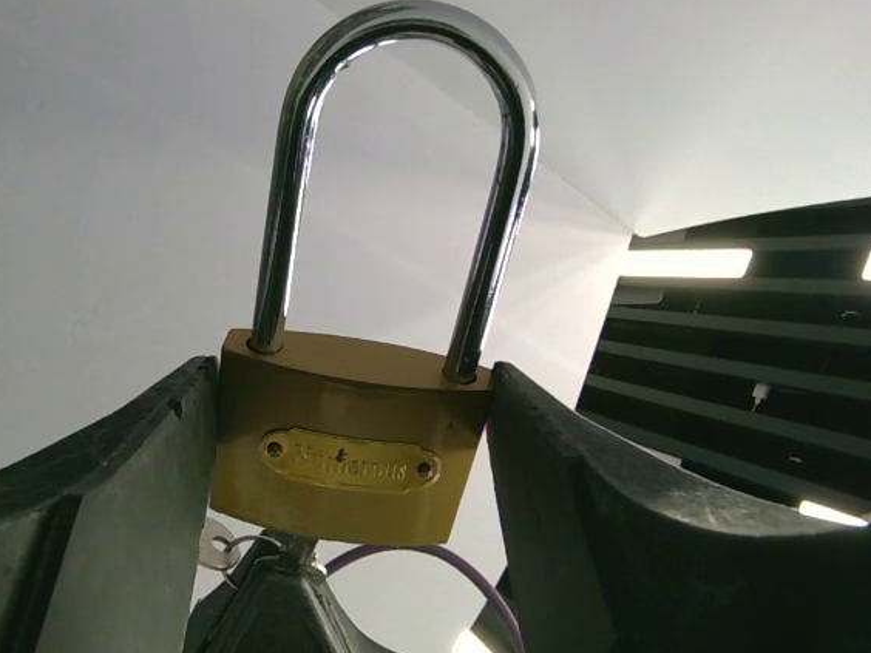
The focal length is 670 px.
Verify: width of the brass padlock at (x=352, y=417) > 0.83 inches? Answer in JSON.

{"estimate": true}

In the real world, how long is the brass padlock at (x=352, y=417) in inches? Answer in JSON.

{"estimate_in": 4.1}

